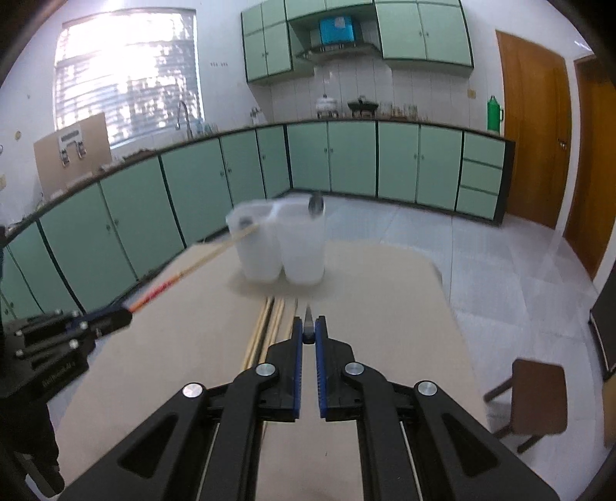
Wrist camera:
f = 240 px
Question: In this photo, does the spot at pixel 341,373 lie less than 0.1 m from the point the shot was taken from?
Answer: Yes

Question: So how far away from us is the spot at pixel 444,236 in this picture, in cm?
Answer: 147.8

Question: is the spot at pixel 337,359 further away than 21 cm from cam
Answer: No

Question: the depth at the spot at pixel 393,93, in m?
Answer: 1.848

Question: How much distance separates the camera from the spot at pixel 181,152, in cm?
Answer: 126.8

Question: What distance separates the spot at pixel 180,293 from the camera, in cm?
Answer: 40.3

